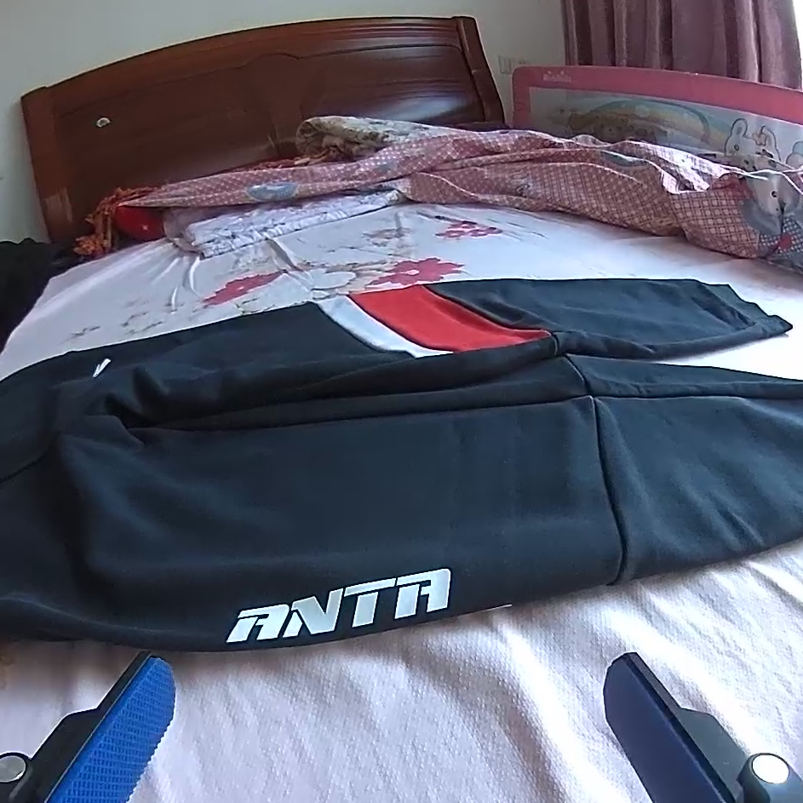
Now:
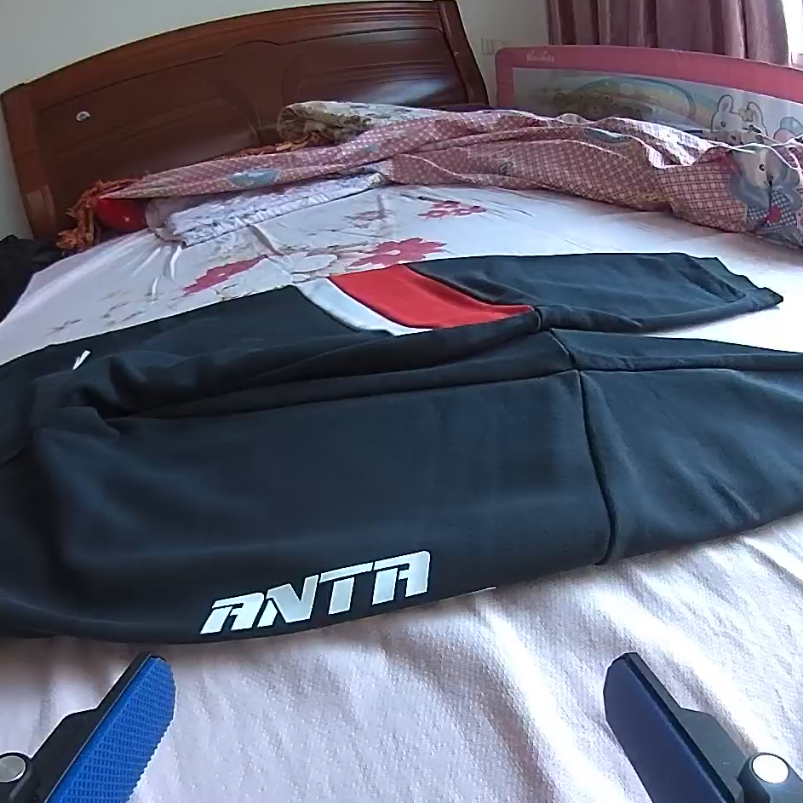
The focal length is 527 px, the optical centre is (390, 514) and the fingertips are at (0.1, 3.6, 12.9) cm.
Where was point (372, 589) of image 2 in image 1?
[395, 604]
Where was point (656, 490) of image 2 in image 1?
[667, 515]
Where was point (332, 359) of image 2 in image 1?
[355, 379]
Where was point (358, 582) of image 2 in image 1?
[381, 596]
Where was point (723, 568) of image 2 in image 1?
[728, 590]
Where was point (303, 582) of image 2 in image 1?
[328, 595]
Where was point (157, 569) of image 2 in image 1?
[182, 578]
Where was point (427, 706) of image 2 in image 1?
[445, 716]
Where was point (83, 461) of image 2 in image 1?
[107, 469]
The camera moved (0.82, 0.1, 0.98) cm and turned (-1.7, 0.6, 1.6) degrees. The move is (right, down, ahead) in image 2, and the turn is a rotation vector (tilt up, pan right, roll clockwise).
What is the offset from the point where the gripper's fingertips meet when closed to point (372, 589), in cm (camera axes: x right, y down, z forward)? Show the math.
Match in image 1: (395, 604)
Lens distortion: small
Corrected for the turn = (395, 604) rotated by (1.7, -0.6, -1.6) degrees = (392, 588)
Shift in x = 392 - 372 = 20 px
Pixels from centre = 392 - 390 = 2 px
Depth = (focal length × move right - pixels from centre × move ahead) / shift = (527 × 0.82 - 2 × 0.98) / 20 = (432.14 - 1.96) / 20 = 430.18 / 20 = 21.5 cm
Right of the camera = (x - centre x) × depth / focal length = (372 - 390) × 21.5 / 527 = -0.7 cm
Down from the camera = (y - centre y) × depth / focal length = (589 - 514) × 21.5 / 527 = 3.1 cm
From the fingertips = (right, down, depth) - fingertips = (-0.7, 3.1, 21.5) - (0.1, 3.6, 12.9) = (-0.8, -0.5, 8.6) cm
If I closed now, would that point be between the fingertips? no
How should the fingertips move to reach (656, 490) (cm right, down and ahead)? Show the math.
Match in image 1: (667, 515)
Lens distortion: too large to triangulate
Depth ≈ 24.2 cm
Right of the camera ≈ 13.5 cm
Down from the camera ≈ -1.2 cm
From the fingertips = (right, down, depth) - fingertips = (13.5, -1.2, 24.2) - (0.1, 3.6, 12.9) = (13.4, -4.8, 11.3) cm
If I closed now, would that point be between the fingertips? no
